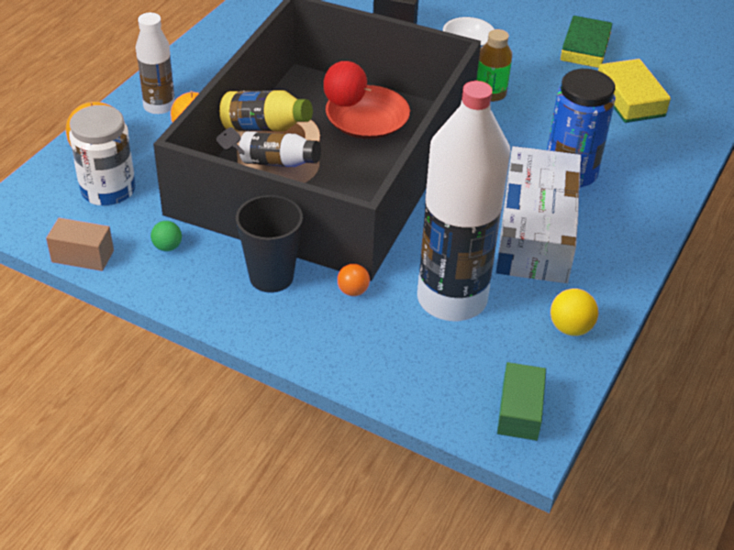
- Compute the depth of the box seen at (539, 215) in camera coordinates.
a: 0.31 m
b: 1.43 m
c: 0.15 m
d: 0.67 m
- b: 1.43 m
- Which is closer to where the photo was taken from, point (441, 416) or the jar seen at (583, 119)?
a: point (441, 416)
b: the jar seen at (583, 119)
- a: point (441, 416)
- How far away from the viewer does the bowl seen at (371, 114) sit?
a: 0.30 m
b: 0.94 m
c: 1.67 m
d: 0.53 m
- c: 1.67 m
